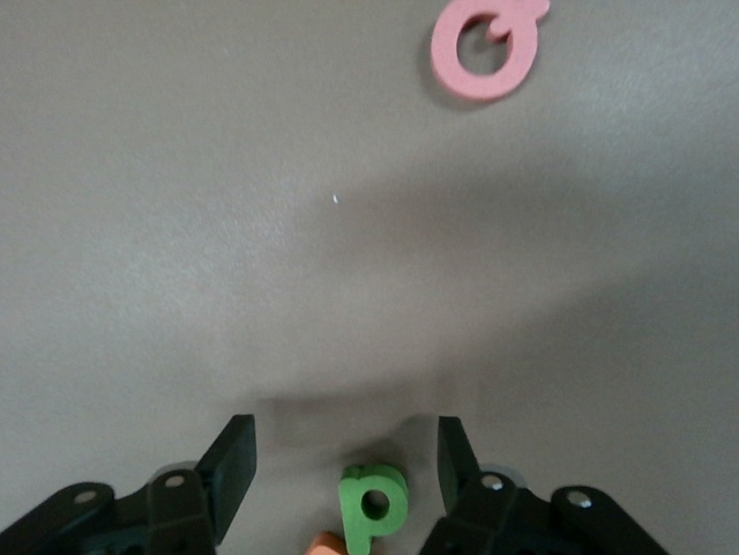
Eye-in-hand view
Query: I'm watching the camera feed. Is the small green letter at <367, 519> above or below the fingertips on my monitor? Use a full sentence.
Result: In the picture, the small green letter at <367, 519> is below the fingertips.
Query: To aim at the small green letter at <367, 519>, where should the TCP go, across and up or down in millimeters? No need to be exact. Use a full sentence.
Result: Relative to where the gripper currently aims, the small green letter at <367, 519> lies 8 mm right and 23 mm down.
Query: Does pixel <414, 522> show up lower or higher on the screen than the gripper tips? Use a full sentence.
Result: Pixel <414, 522> is lower in the 2D image.
